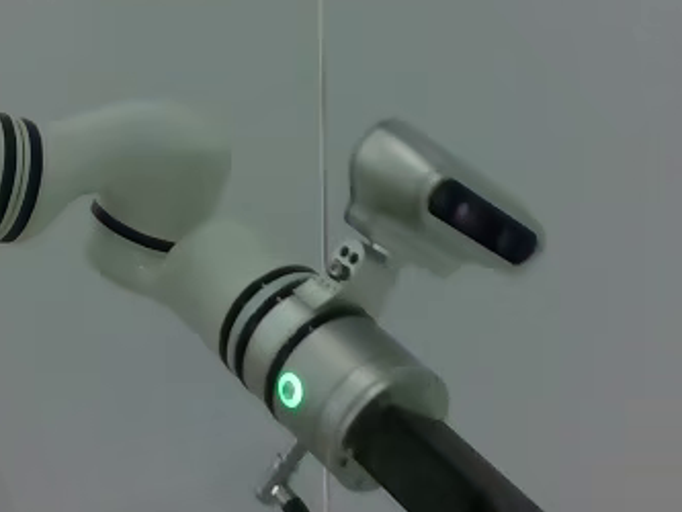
<question>Say how far the spot at pixel (x=484, y=361) is from the spot at pixel (x=621, y=121). Report lengths in centimetres. Answer in JSON.</question>
<answer>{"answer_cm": 17.9}</answer>
<question>Say how far the spot at pixel (x=537, y=205) is from the spot at pixel (x=523, y=394). Report lengths in centimetres. Answer in JSON.</question>
<answer>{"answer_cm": 12.4}</answer>
<question>Say how far the spot at pixel (x=562, y=254) is from the spot at pixel (x=179, y=404). Report lengths in centimetres. Answer in JSON.</question>
<answer>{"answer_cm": 26.7}</answer>
<question>Estimate the distance from the camera to the spot at pixel (x=562, y=254). Report lengths in centimetres. Answer in JSON.</question>
<answer>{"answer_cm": 82.4}</answer>
<question>Is distance camera to the spot at pixel (x=523, y=394) smaller than 100cm? Answer in JSON.</question>
<answer>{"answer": true}</answer>
